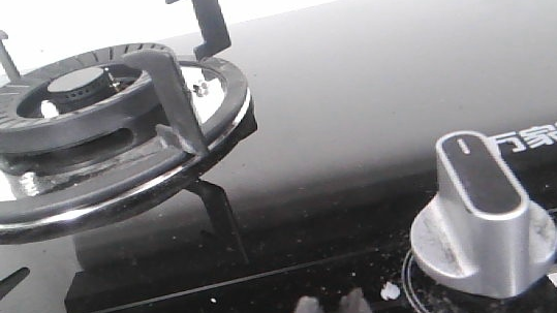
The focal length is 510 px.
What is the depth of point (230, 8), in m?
0.534
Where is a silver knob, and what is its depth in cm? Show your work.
Location: (483, 239)
Endpoints: (468, 291), (506, 165)
Apparent size = sqrt((506 - 468)**2 + (291 - 165)**2) = 132 px
Real size ~ 3.8 cm
Depth = focal length * real size / apparent size = 510 * 3.8 / 132 = 14.7 cm
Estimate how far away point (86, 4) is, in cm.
52.0
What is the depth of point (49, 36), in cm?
53.2
